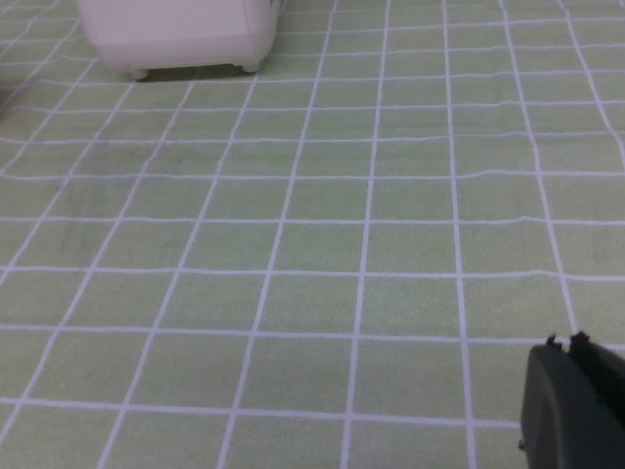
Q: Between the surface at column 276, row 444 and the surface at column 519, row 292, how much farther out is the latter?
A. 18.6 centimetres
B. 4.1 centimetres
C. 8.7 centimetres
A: B. 4.1 centimetres
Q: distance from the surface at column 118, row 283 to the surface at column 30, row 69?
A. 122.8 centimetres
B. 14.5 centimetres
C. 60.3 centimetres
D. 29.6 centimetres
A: D. 29.6 centimetres
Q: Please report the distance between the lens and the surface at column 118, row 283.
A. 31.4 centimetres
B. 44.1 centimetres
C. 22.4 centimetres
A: A. 31.4 centimetres
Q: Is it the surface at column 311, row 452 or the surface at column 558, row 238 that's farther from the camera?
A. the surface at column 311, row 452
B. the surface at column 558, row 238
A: B. the surface at column 558, row 238
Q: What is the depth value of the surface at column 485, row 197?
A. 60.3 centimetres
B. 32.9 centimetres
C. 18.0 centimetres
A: B. 32.9 centimetres
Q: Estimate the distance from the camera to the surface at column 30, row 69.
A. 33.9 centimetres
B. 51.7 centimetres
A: B. 51.7 centimetres
